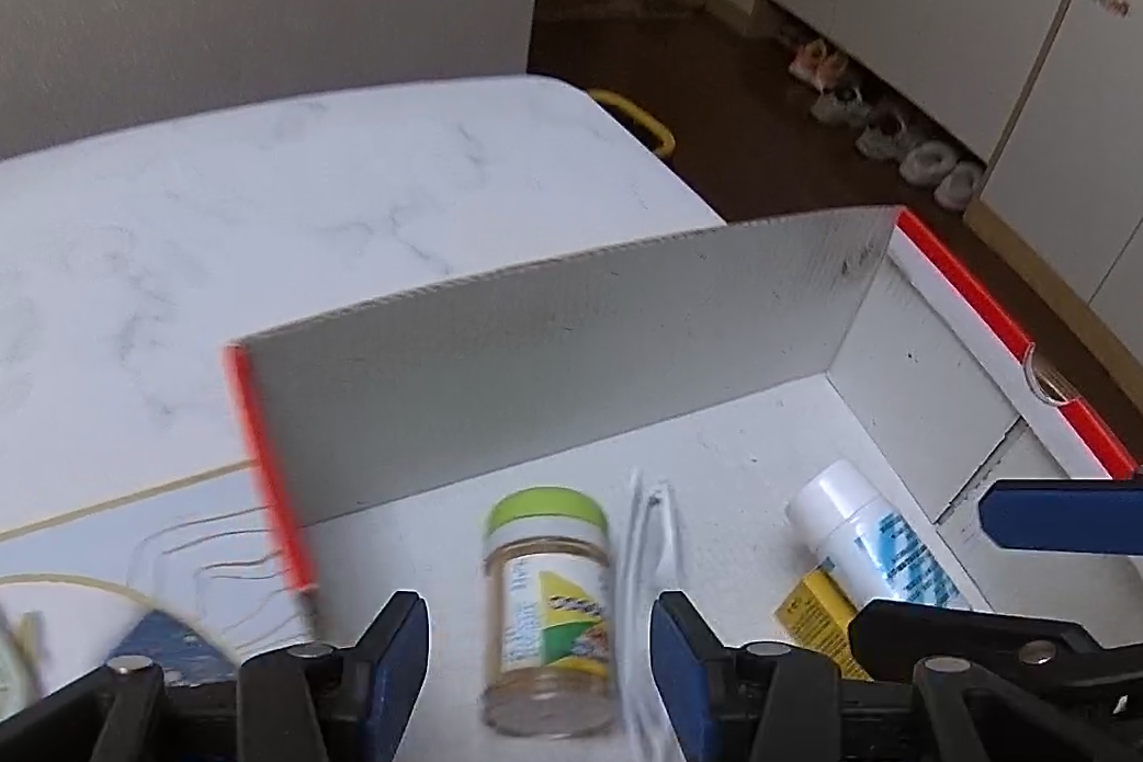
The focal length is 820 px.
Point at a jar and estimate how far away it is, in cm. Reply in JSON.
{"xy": [551, 677], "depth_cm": 24.6}
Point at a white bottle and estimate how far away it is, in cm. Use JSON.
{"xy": [862, 543], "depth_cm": 26.6}
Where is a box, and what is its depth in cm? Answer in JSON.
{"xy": [734, 360], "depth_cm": 35.7}
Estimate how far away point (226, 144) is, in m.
0.48
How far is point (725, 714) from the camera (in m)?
0.10
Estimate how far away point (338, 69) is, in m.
1.16
